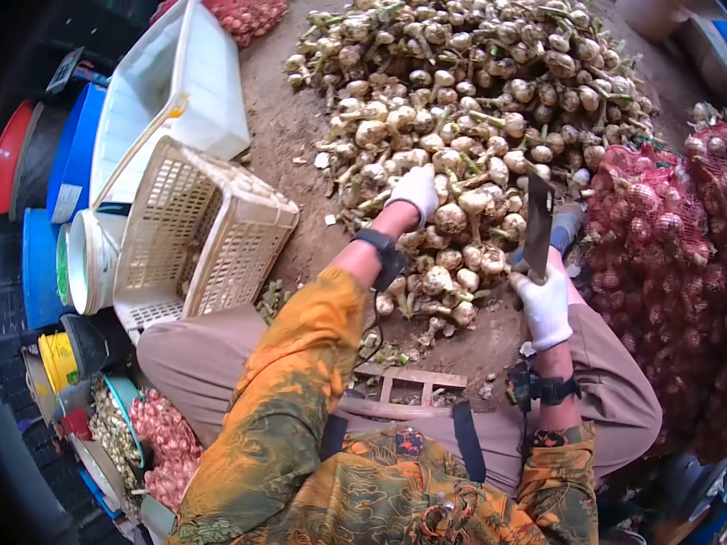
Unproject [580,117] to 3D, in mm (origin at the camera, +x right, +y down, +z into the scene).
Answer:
(492, -375, 435)

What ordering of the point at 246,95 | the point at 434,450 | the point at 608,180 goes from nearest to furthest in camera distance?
the point at 434,450 → the point at 608,180 → the point at 246,95

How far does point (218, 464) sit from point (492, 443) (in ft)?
1.27

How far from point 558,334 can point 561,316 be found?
23 mm

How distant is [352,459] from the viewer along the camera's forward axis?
0.25m

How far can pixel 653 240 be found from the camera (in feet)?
0.95

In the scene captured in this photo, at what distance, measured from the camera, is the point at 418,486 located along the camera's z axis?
0.734ft

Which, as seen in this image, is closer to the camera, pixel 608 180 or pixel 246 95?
pixel 608 180

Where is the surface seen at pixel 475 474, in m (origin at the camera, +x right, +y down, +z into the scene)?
(0.162, 0.308, 0.322)

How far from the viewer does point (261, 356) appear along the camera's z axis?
0.834ft

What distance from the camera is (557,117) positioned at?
49.7cm

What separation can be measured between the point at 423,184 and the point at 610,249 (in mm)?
458

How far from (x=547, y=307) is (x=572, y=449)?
19.8 cm

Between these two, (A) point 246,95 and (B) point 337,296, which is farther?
(A) point 246,95

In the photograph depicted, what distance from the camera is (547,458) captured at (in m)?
0.26

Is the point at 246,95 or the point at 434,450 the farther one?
the point at 246,95

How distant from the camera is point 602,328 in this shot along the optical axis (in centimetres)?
36.2

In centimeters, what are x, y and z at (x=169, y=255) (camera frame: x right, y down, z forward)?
(-65.4, -6.0, 78.3)

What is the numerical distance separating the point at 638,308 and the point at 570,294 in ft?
0.65

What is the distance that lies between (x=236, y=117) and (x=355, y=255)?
0.68 m

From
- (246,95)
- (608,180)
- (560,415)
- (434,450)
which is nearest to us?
(560,415)

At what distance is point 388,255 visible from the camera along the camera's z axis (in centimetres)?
39.2

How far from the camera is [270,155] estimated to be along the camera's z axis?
0.75 meters
